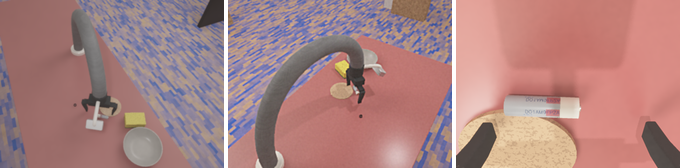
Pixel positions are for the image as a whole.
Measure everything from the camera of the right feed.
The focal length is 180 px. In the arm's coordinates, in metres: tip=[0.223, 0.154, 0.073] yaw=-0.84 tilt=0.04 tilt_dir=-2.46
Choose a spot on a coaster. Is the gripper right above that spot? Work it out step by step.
Coaster: pixel (523, 141)
Spot straight below the gripper: (568, 119)
Gap right in the picture: about -0.038 m
Gap up in the picture: about -0.021 m
Picture right, in the arm's axes = (cos(yaw), sin(yaw)) = (cos(-0.84), sin(-0.84)) = (0.667, -0.745)
Picture up, in the arm's axes = (-sin(yaw), cos(yaw)) = (0.745, 0.667)
Move = gap right * picture right + gap up * picture up = -0.038 * (0.667, -0.745) + (-0.021) * (0.745, 0.667) = (-0.041, 0.014) m
Target = tip + move = (0.223, 0.154) + (-0.041, 0.014) = (0.182, 0.168) m
Distance to move = sqrt((-0.041)^2 + 0.014^2) = 0.043 m
Lined up (within 0.02 m)? 0.043 >= 0.02, so no
